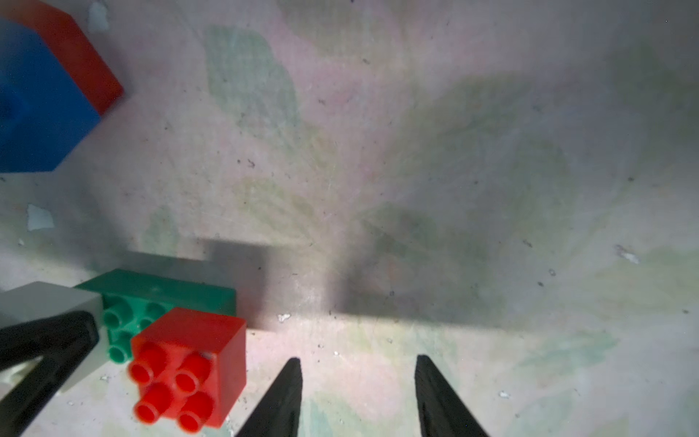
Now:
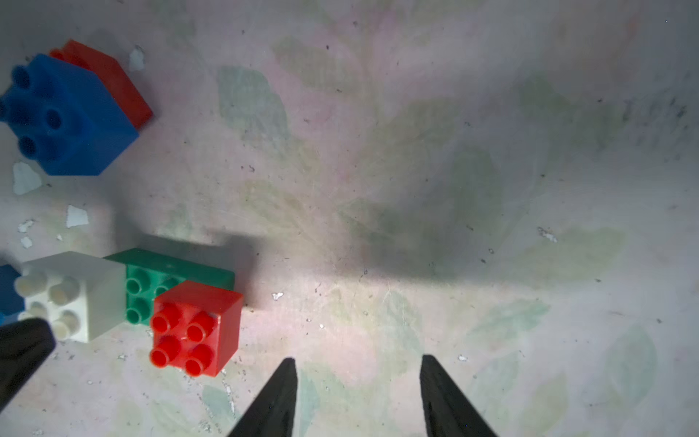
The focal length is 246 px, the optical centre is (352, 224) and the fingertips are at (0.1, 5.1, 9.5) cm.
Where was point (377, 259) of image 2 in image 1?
[407, 278]
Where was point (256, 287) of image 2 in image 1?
[258, 307]
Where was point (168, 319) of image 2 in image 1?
[149, 366]
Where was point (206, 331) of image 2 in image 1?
[199, 379]
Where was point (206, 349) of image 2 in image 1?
[203, 397]
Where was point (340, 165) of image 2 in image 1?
[364, 161]
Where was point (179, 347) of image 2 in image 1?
[170, 396]
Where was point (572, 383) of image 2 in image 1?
[636, 428]
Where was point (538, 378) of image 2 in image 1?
[594, 421]
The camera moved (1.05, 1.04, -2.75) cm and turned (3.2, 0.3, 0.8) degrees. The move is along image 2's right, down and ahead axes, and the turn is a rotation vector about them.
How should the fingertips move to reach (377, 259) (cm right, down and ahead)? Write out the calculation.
Same point in image 1: (407, 278)
Lens distortion: small
With the camera's turn undone = (407, 278) rotated by (-3.2, -0.3, -0.8) degrees = (407, 292)
Parallax in y = 292 - 259 = 33 px
Pixels from centre = 292 - 224 = 68 px
Depth = (focal length * move down - pixels from centre * move ahead) / parallax = (246 * 1.04 - 68 * (-2.75)) / 33 = (255.84 - (-187)) / 33 = 442.84 / 33 = 13.4 cm
Right of the camera = (x - centre x) * depth / focal length = (377 - 352) * 13.4 / 246 = 1.4 cm
Down from the camera = (y - centre y) * depth / focal length = (259 - 224) * 13.4 / 246 = 1.9 cm
From the fingertips = (right, down, depth) - fingertips = (1.4, 1.9, 13.4) - (0.1, 5.1, 9.5) = (1.3, -3.2, 3.9) cm
Would closing now pinch that exact spot? no
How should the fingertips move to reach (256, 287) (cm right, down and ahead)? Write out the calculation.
Same point in image 1: (258, 307)
Lens distortion: small
With the camera's turn undone = (258, 307) rotated by (-3.2, -0.3, -0.8) degrees = (256, 324)
Parallax in y = 324 - 287 = 37 px
Pixels from centre = 324 - 224 = 100 px
Depth = (focal length * move down - pixels from centre * move ahead) / parallax = (246 * 1.04 - 100 * (-2.75)) / 37 = (255.84 - (-275)) / 37 = 530.84 / 37 = 14.3 cm
Right of the camera: about -5.6 cm
Down from the camera: about 3.4 cm
From the fingertips = (right, down, depth) - fingertips = (-5.6, 3.4, 14.3) - (0.1, 5.1, 9.5) = (-5.7, -1.7, 4.8) cm
Would closing now pinch that exact spot? no
